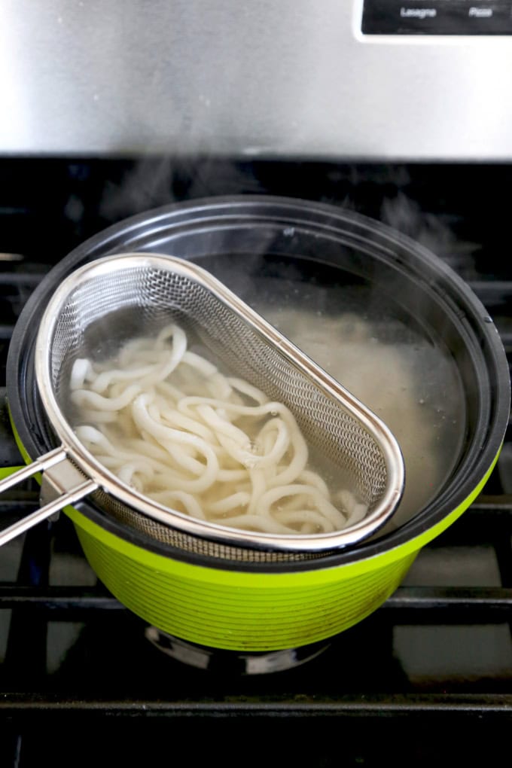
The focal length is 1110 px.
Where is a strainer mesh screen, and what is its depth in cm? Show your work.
Location: (235, 355)
Edges: (74, 291), (382, 491)
Apparent span = √((382 - 74)² + (491 - 291)²) = 367 px
Actual span ≈ 17.9 cm
Depth = focal length × actual span / apparent span = 1110 × 17.9 / 367 = 54.1 cm
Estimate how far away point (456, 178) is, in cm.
60.3
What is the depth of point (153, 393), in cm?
52.9
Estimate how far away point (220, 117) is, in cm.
57.2
